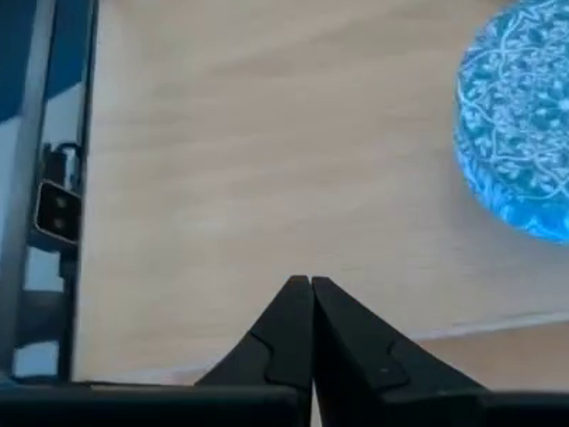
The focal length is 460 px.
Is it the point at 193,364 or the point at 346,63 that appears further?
the point at 346,63

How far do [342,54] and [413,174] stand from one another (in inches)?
2.30

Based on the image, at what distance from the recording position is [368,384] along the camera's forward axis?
61 mm

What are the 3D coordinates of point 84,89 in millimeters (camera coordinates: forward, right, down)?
(211, -94, -58)

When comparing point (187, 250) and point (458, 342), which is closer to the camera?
point (458, 342)

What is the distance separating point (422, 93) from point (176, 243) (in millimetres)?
102

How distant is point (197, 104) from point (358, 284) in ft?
0.332

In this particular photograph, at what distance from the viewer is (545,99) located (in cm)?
10.2

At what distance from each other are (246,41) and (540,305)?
0.482 feet

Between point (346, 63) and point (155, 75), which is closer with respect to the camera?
point (346, 63)

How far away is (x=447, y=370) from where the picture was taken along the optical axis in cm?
6.3

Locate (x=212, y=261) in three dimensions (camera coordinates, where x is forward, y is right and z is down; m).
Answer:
(0.160, -0.025, 0.017)

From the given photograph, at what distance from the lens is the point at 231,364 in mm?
64

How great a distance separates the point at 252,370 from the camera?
6.2cm

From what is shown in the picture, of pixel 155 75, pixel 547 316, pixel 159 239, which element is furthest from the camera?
pixel 155 75

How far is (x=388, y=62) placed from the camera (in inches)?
6.57

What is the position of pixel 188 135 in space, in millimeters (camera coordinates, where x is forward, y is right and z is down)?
(184, -39, -32)

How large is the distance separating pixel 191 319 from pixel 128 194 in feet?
0.200

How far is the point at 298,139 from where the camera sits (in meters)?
0.167

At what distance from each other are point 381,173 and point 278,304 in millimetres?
79

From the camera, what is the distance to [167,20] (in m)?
0.213

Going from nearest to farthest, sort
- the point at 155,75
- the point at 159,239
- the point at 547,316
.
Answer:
the point at 547,316
the point at 159,239
the point at 155,75

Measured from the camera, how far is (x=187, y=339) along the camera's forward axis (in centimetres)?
15.2
